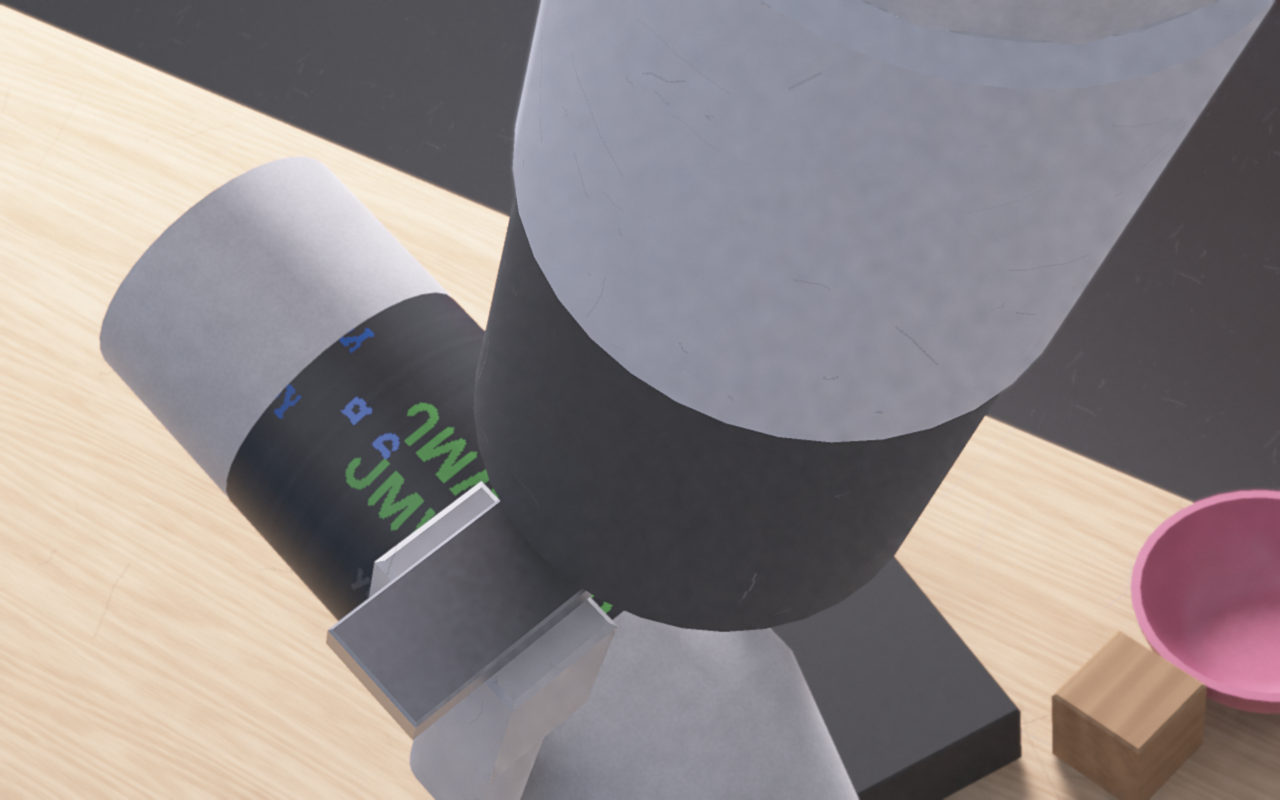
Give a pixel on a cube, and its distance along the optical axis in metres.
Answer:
[1128,719], 0.677 metres

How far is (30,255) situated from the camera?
0.948 metres

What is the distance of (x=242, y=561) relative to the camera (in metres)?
0.814

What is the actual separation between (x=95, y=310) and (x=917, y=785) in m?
0.410

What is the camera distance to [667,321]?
255 mm

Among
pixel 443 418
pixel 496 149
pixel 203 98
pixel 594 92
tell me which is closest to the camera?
pixel 594 92

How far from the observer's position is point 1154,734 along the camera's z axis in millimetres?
673

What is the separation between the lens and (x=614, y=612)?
0.410 meters

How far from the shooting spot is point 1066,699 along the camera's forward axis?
0.685 metres

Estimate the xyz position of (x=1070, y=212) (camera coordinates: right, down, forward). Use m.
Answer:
(0.044, -0.019, 0.231)

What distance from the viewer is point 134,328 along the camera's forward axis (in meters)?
0.439

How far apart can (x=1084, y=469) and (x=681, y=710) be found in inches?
16.31

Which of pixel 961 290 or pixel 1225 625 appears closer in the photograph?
pixel 961 290

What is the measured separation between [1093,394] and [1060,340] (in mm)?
62

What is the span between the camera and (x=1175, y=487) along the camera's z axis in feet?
5.367

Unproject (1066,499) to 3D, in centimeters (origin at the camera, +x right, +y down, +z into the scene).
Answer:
(14.7, 3.4, 78.1)

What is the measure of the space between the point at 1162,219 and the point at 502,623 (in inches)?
62.25

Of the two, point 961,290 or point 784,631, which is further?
point 784,631
